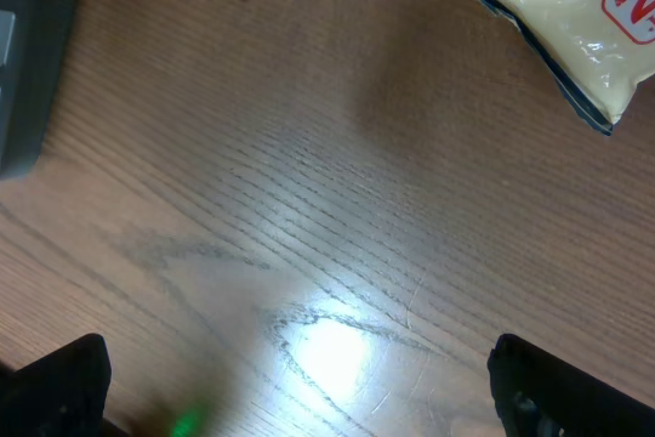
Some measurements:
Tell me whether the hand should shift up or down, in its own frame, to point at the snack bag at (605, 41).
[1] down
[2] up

[2]

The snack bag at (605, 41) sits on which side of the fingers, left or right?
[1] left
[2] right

[2]

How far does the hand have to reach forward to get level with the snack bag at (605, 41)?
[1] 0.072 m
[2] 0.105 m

[1]

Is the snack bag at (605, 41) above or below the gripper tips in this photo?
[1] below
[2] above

[2]

